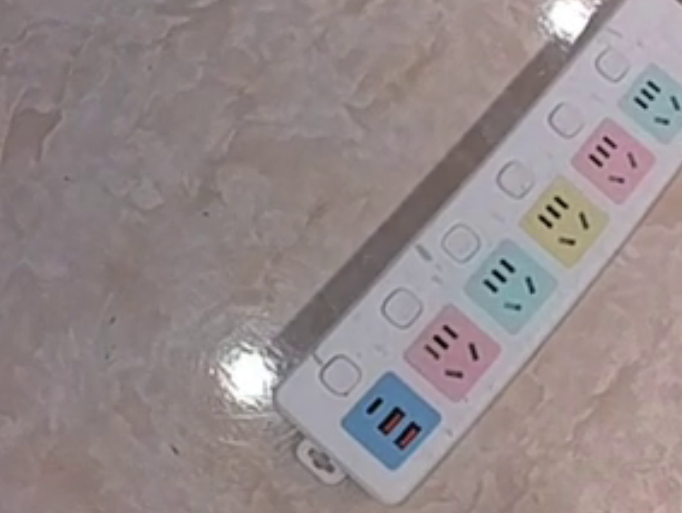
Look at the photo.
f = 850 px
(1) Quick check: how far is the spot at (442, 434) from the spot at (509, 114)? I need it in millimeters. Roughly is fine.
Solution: 176 mm
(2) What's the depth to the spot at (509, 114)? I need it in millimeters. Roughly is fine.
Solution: 447 mm, roughly.
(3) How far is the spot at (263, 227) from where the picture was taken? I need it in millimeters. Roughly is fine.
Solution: Roughly 436 mm from the viewpoint.
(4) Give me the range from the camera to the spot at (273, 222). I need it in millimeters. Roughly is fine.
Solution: It's about 437 mm away.
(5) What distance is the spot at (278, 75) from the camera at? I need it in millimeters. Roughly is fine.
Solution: Looks like 454 mm.
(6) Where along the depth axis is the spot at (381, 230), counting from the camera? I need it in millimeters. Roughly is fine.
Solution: It's about 435 mm away.
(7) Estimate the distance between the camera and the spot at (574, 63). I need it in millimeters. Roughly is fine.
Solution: 420 mm, roughly.
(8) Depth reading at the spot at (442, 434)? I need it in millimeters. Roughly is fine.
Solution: Approximately 383 mm.
